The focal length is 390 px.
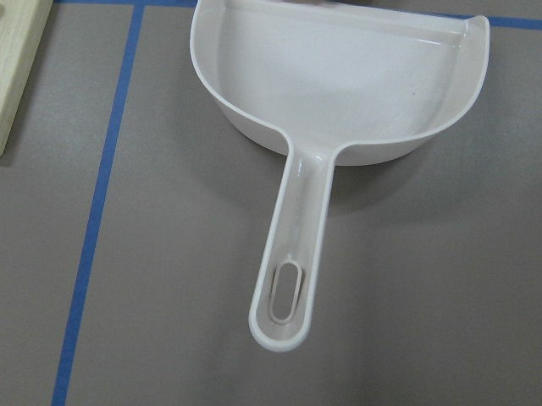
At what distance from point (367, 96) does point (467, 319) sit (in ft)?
0.613

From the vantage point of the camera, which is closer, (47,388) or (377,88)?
(47,388)

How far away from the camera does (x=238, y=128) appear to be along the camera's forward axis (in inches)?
12.25

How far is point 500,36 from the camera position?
1.111ft

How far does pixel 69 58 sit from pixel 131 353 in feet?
0.853

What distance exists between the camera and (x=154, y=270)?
0.984 ft

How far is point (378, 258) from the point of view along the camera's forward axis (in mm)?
295

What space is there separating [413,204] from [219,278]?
6.26 inches

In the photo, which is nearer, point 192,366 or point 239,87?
point 192,366

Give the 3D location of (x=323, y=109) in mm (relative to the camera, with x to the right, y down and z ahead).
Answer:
(42, -79, 324)

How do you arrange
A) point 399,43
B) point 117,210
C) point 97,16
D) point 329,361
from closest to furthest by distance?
1. point 329,361
2. point 117,210
3. point 399,43
4. point 97,16

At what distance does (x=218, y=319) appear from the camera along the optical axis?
0.289 meters

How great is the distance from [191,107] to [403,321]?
238mm

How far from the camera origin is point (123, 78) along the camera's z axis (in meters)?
0.343

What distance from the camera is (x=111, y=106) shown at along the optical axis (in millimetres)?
337

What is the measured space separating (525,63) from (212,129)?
0.269 m

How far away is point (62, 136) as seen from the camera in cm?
33.1

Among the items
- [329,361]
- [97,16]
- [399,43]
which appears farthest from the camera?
[97,16]

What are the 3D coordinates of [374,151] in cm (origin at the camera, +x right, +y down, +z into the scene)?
(7.0, -3.6, 26.6)

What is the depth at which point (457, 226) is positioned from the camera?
11.75 inches

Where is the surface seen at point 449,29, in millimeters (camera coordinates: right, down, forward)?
(151, -150, 333)

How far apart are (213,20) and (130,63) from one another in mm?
82

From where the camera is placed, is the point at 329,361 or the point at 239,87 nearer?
the point at 329,361
